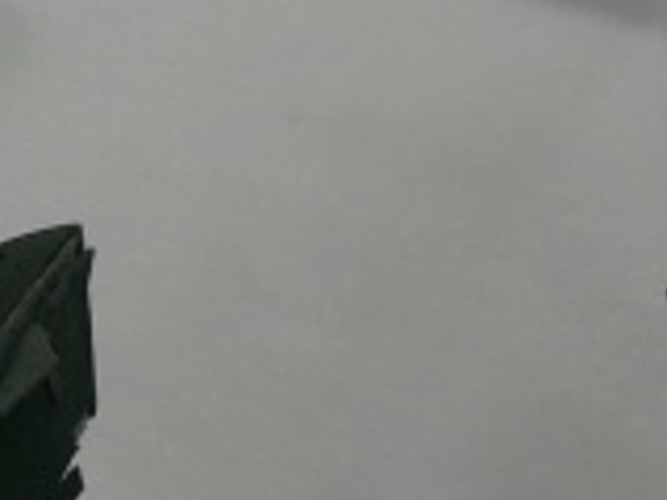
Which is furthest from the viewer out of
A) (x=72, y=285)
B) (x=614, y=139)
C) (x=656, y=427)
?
(x=614, y=139)

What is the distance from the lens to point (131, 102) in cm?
22.1

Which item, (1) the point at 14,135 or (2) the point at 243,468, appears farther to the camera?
(1) the point at 14,135

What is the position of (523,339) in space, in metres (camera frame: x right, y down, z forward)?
(0.036, 0.017, 0.173)

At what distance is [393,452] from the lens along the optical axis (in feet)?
0.536

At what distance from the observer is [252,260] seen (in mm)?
191

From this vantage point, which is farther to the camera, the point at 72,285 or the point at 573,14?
the point at 573,14

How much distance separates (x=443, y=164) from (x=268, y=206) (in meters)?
0.039

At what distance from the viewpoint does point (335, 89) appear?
215 mm

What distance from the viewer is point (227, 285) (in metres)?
0.188

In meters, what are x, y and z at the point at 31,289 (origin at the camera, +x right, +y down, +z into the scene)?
(-0.029, 0.004, 0.085)

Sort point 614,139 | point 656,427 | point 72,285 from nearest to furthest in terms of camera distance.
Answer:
1. point 72,285
2. point 656,427
3. point 614,139

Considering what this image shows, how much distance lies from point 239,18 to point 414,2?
0.045 m

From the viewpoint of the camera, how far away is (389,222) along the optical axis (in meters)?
0.192

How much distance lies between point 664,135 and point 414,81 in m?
0.057

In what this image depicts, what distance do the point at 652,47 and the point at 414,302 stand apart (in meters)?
0.088

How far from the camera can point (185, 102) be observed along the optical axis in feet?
0.719

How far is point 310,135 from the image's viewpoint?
0.208 m

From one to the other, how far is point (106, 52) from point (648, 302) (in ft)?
0.477

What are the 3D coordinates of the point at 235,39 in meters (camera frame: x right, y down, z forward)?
(-0.025, -0.054, 0.229)

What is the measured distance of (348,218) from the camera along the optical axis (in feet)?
0.636

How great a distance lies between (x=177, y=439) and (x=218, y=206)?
0.179 ft

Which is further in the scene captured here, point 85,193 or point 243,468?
point 85,193
